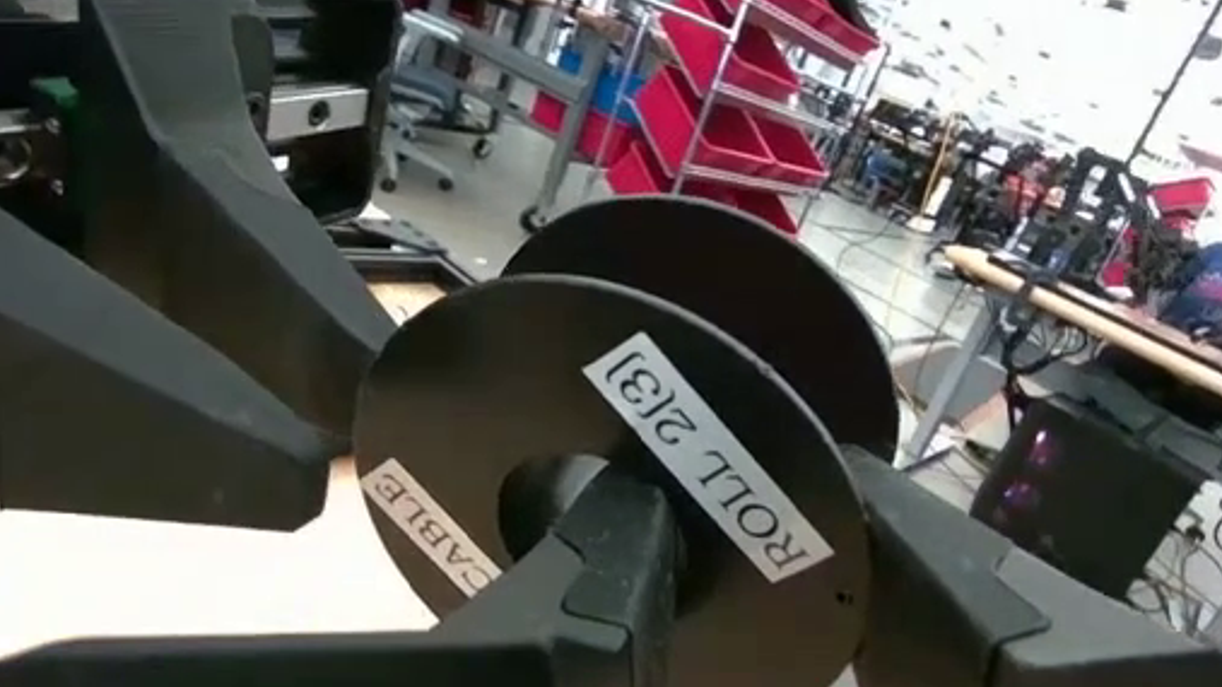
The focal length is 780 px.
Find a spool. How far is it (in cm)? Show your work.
Location: (483, 403)
Edge pixels: (429, 306), (850, 660)
Size in the image = √((850 - 429)² + (660 - 306)²) = 550 px
Physical size ≈ 6.2 cm
Depth = focal length · physical size / size in the image = 780 · 6.2 / 550 = 8.8 cm
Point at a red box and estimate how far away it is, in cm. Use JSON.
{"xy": [758, 71], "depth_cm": 305.6}
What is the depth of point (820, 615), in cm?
8.6
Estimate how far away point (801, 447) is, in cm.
8.0
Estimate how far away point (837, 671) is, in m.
0.09
